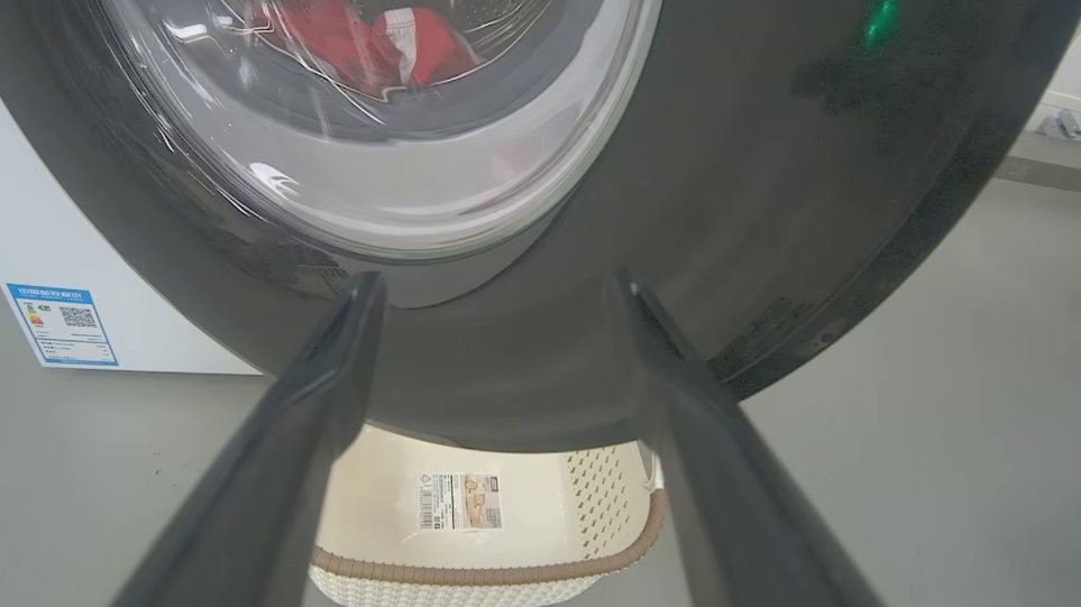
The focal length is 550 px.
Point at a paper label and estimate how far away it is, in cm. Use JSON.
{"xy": [456, 504], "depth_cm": 54.5}
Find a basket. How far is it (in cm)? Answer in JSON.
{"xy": [576, 502], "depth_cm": 55.9}
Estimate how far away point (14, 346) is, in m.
0.579
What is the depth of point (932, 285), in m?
1.039
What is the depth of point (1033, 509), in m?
0.671
